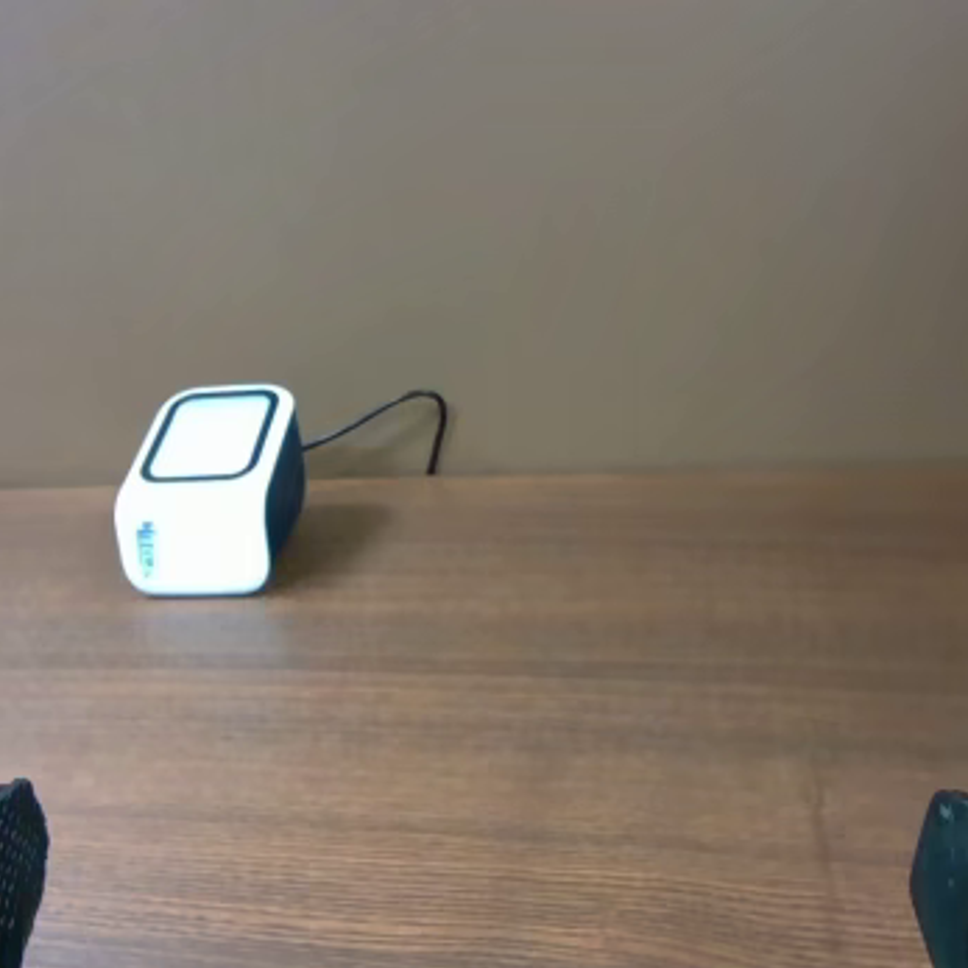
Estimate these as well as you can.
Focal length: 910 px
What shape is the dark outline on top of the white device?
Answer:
It is a square-like outline with rounded corners.
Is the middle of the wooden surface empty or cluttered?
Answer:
Empty
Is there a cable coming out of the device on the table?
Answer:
Yes, a thin dark cable comes out of it.
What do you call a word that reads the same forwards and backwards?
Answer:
It is called a palindrome.
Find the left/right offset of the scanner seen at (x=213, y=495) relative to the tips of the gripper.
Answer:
Left 15.1 cm
